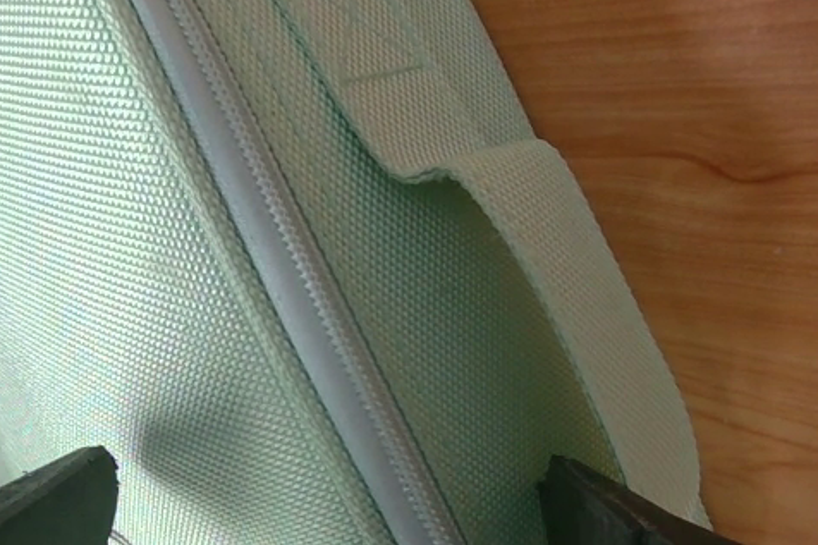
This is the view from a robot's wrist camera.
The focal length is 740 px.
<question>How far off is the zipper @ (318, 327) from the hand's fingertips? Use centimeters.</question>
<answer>Distance is 4.3 centimeters.</answer>
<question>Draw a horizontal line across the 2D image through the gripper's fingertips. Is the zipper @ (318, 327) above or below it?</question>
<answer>In the 2D image, the zipper @ (318, 327) is above the gripper's fingertips.</answer>
